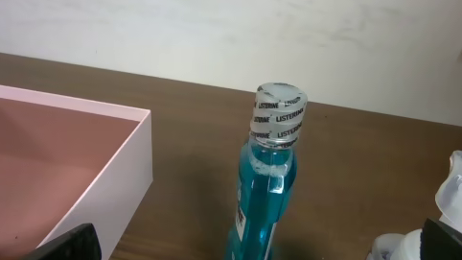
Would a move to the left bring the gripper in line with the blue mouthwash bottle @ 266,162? no
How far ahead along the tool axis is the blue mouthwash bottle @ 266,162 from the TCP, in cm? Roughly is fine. About 9 centimeters along the axis.
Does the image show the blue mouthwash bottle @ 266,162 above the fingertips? Yes.
